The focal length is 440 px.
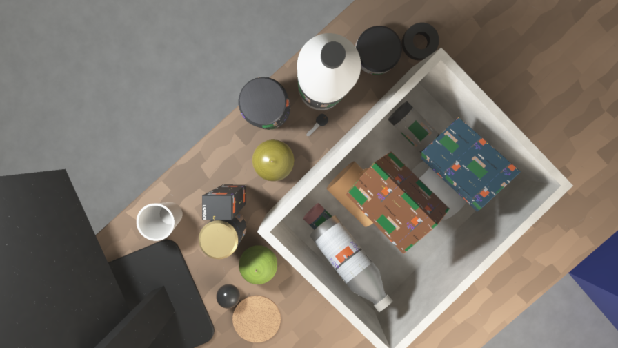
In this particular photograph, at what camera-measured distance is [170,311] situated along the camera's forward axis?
2.722 feet

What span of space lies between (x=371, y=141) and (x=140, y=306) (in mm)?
510

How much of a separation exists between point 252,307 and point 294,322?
0.089 metres

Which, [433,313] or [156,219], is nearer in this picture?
[433,313]

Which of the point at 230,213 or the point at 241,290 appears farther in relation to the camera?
the point at 241,290

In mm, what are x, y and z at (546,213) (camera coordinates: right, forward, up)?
(468, 859, -77)

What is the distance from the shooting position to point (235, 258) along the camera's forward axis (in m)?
0.854

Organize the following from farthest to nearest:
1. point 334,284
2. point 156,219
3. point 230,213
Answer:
point 156,219
point 334,284
point 230,213

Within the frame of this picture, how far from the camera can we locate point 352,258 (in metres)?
0.731

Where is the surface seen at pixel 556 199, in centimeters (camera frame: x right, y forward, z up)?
(38.8, 68.4, -4.0)

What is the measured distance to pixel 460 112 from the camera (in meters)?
0.781

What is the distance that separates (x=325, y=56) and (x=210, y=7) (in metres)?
1.280

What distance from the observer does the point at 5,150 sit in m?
1.665

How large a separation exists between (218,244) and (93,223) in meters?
1.185

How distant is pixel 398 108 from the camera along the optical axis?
0.833m

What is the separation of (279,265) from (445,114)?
1.425ft

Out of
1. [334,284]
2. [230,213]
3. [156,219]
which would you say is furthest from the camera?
[156,219]

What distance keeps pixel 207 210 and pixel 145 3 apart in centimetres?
127.7

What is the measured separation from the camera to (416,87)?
83.4cm

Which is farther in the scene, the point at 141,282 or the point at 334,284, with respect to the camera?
the point at 141,282

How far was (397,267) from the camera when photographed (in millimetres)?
858

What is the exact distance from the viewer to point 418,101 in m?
0.836

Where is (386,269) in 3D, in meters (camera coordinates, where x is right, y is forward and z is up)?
(0.153, 0.858, -0.188)
